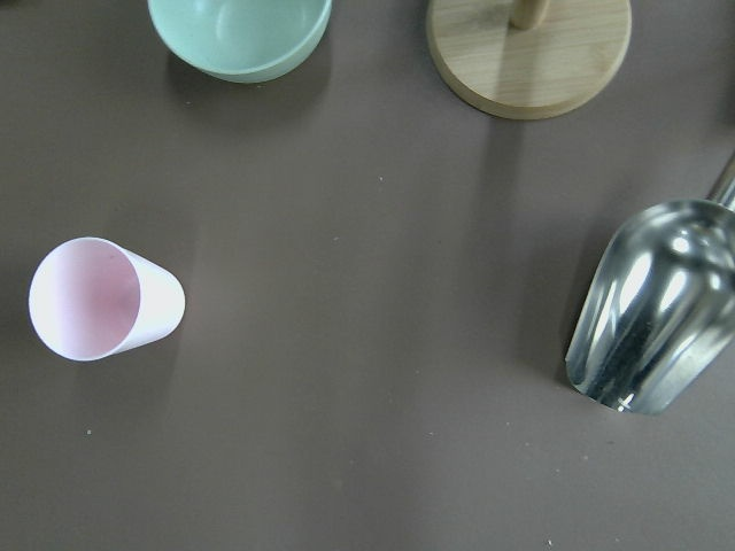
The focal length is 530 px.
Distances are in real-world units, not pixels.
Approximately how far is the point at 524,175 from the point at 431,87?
3.84 inches

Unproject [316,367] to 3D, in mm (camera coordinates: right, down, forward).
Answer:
(-39, 70, 392)

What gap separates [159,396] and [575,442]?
30.6cm

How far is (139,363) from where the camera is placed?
408mm

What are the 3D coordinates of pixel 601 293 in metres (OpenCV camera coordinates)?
(0.152, 0.013, 0.348)

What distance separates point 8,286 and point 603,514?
0.480 meters

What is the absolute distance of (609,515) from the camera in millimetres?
361

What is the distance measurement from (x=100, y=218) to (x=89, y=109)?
9.2 cm

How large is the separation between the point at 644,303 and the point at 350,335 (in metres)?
0.201

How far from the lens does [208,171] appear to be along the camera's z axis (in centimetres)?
41.8

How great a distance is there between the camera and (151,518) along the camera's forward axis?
39.3 cm

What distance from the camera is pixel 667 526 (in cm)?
35.7

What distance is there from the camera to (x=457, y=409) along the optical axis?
379mm

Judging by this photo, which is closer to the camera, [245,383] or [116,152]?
[245,383]

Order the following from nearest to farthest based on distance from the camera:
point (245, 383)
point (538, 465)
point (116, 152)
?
point (538, 465) < point (245, 383) < point (116, 152)

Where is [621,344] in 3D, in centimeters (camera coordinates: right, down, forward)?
(16.8, 4.7, 35.2)

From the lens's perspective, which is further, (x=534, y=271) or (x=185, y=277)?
(x=185, y=277)

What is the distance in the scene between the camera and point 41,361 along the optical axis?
416 mm

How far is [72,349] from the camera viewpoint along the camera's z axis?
33.7 cm

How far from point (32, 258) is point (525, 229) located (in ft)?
1.270

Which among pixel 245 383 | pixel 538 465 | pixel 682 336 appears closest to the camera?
pixel 682 336

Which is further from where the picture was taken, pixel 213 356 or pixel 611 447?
pixel 213 356

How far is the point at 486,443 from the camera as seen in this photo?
375 mm
